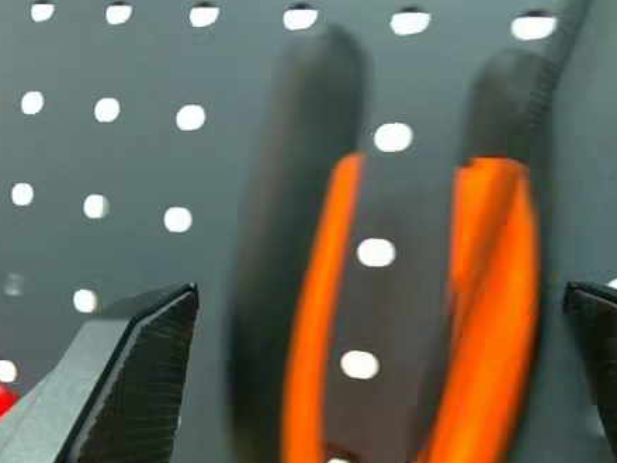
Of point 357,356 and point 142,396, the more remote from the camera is point 357,356.
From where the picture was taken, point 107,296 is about 13.7cm away.
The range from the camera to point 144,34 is 13.6cm.
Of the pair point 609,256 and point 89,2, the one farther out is point 89,2.
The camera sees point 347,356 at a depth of 11.2cm.
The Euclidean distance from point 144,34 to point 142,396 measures 9.5cm.
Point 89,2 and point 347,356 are 10.9cm apart.
